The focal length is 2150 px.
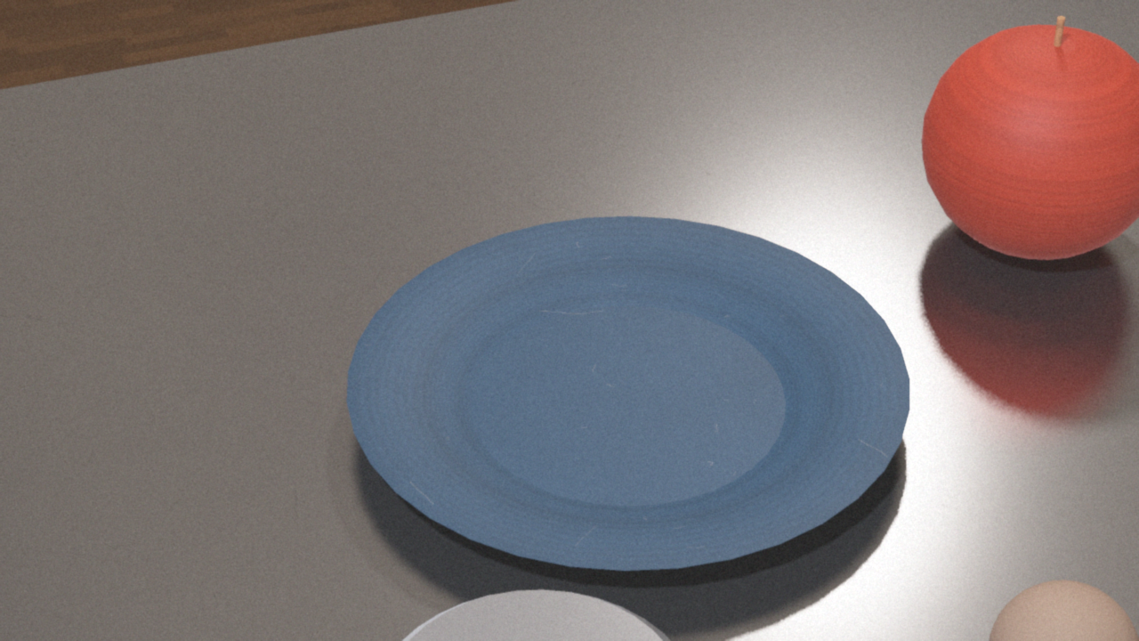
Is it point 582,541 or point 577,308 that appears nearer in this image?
point 582,541

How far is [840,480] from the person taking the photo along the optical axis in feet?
2.093

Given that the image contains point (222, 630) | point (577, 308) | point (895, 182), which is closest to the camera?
point (222, 630)

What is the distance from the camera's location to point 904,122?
0.822 m

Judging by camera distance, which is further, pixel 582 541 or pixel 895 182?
pixel 895 182

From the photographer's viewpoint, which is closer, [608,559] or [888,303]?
[608,559]

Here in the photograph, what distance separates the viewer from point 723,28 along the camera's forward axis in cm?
88.0

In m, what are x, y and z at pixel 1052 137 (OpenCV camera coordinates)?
(0.157, -0.059, 0.698)

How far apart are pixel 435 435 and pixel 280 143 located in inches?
7.74

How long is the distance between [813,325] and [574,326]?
0.260 ft

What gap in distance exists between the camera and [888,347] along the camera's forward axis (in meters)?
0.687

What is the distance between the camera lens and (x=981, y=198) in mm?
715

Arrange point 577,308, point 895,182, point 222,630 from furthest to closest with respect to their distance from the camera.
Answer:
point 895,182 > point 577,308 > point 222,630

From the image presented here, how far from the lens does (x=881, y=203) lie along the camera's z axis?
778 mm

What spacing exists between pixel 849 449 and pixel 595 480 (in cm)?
7.7

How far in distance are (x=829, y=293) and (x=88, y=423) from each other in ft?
0.803

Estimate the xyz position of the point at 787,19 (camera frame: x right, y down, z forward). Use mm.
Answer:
(90, -124, 886)

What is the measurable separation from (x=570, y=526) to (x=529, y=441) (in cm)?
4.9

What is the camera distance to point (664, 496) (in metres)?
0.647

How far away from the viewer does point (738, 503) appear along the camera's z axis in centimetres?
63.5

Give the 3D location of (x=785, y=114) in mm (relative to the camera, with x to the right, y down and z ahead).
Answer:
(83, -79, 827)

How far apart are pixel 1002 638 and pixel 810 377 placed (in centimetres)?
14.3

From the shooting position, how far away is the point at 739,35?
0.876 meters
